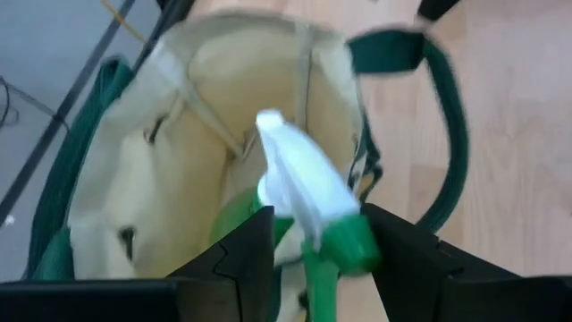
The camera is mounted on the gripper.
Along the optical axis, pixel (77, 96) lies beyond pixel (548, 150) by 1.20 m.
Along the optical axis, pixel (33, 165) lies beyond pixel (156, 141) by 1.15 m.
Along the optical axis, pixel (37, 142) lies beyond pixel (96, 173) by 1.23 m.
Pixel (349, 93) is at a depth of 0.15 m.
The estimated distance from pixel (349, 93) to pixel (77, 96) is 1.75 m.
In the real scene, pixel (96, 173) and pixel (37, 142) are separated by 1.66 m, point to point.
